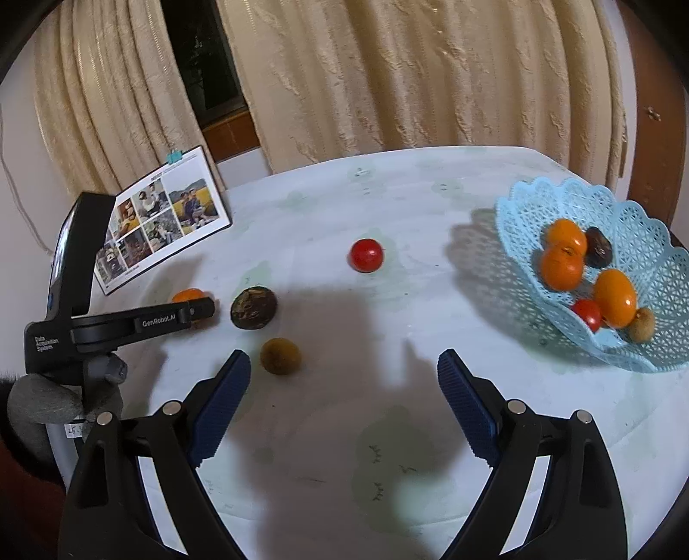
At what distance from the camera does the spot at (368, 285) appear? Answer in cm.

That's 21.6 centimetres.

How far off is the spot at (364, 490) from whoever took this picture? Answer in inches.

It's 4.1 inches away.

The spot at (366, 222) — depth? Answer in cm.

Looks like 29.1 centimetres.

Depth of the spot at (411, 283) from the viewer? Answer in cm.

Looks like 20.7 centimetres.

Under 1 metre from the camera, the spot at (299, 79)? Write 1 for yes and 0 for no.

1

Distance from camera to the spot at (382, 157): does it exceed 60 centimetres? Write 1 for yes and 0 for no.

0

